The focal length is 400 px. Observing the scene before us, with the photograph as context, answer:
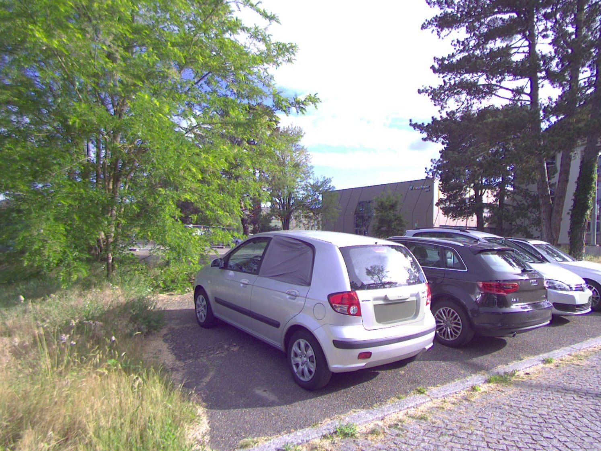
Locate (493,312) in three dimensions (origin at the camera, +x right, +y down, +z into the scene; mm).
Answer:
(2459, 1063, 5063)

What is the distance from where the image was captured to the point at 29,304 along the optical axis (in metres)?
6.10

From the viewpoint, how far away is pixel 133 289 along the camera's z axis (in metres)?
6.42

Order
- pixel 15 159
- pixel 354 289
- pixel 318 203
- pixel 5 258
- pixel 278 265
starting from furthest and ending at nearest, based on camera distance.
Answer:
pixel 318 203 → pixel 5 258 → pixel 15 159 → pixel 278 265 → pixel 354 289

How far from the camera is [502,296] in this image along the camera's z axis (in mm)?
5234

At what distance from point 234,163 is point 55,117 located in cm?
409

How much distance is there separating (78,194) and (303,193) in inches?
1644

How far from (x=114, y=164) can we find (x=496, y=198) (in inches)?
1774

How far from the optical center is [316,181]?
45.9m

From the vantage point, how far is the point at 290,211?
49506 millimetres

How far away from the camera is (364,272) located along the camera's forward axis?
434 centimetres

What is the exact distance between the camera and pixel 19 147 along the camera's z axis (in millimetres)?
5984

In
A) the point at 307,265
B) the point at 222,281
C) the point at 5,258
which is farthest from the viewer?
the point at 5,258

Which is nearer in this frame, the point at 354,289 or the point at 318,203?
the point at 354,289

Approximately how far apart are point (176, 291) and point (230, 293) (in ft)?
12.1

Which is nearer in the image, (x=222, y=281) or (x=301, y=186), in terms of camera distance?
(x=222, y=281)

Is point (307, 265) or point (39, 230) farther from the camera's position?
point (39, 230)

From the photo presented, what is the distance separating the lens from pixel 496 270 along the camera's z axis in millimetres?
5254

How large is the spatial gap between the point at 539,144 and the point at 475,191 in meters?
34.6

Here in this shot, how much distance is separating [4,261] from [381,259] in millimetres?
9321

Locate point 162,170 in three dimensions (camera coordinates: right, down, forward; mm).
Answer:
(-2345, -891, 6682)

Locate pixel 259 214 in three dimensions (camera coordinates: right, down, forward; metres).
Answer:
(-4.74, -1.19, 45.26)

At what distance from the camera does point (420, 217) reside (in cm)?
6214
